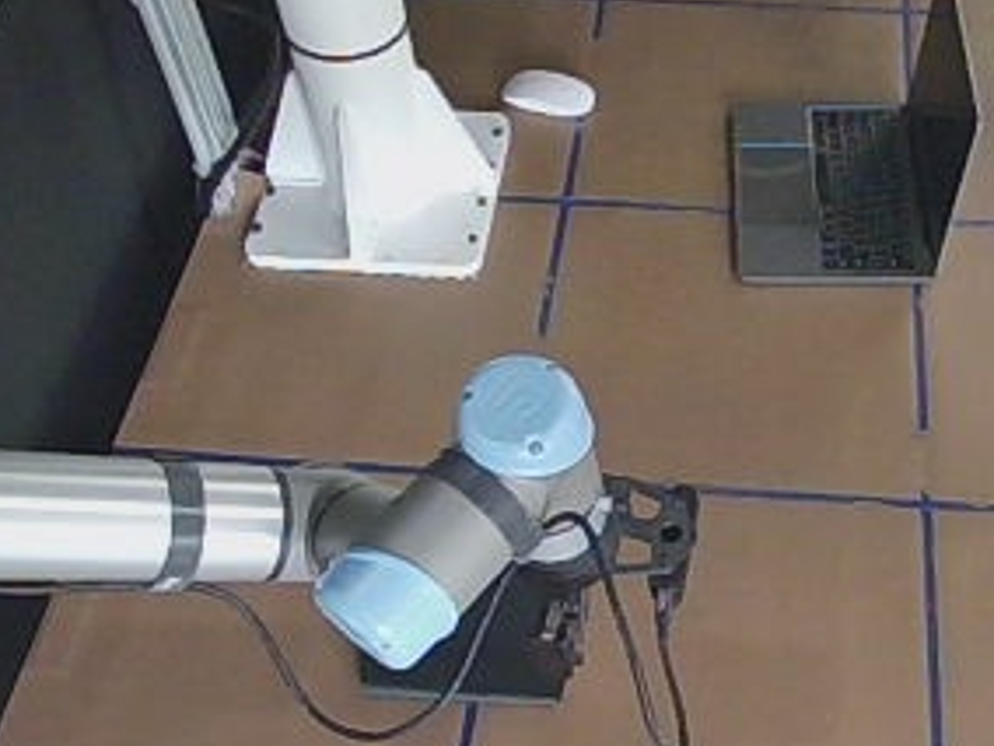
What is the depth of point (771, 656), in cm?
114.4
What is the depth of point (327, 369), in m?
1.339
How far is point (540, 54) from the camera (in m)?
1.639
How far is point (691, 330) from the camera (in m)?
1.364
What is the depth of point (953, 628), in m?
1.161
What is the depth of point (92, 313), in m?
1.421
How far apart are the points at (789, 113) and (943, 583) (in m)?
0.678
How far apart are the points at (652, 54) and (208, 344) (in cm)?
67.8
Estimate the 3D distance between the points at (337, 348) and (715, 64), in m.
0.629
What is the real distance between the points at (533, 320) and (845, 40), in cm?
61.6
